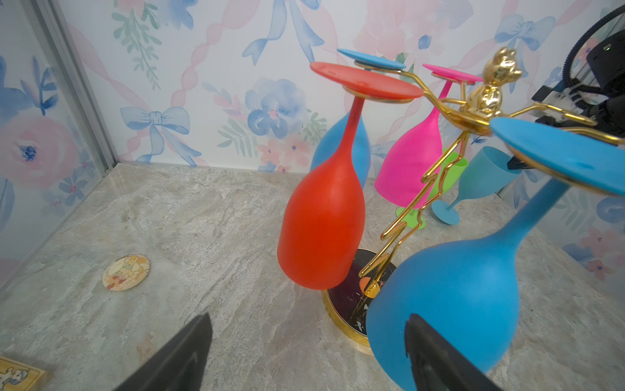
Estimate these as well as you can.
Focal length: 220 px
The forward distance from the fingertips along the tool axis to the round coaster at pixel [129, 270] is 19.4 centimetres.
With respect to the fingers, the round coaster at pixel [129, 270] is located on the left.
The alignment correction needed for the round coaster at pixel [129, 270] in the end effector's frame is 26.7 centimetres left and 14.9 centimetres down.
